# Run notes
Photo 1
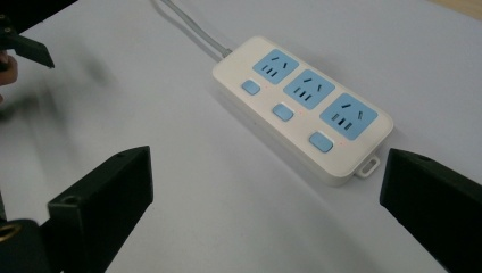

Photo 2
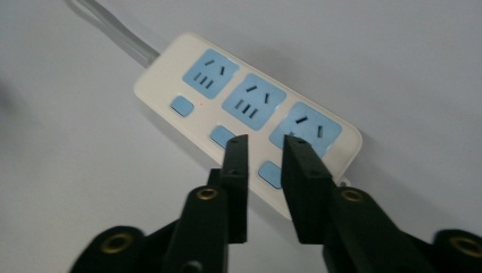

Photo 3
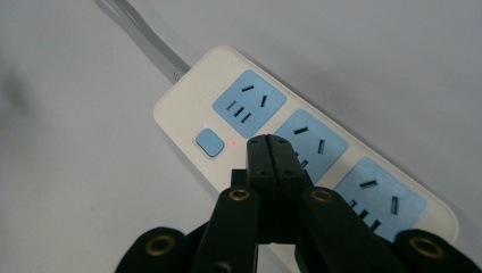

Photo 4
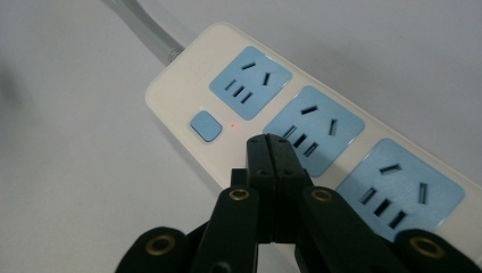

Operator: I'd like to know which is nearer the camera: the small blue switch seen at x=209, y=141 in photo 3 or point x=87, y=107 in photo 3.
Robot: small blue switch seen at x=209, y=141 in photo 3
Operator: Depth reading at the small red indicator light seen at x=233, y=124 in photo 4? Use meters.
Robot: 0.124
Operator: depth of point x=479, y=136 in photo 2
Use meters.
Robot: 0.161
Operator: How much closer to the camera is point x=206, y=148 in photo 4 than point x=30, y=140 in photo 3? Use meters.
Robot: 0.099
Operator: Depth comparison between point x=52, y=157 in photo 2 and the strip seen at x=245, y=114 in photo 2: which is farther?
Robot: point x=52, y=157 in photo 2
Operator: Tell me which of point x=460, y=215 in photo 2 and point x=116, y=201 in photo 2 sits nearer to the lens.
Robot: point x=460, y=215 in photo 2
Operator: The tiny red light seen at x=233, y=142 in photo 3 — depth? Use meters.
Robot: 0.141
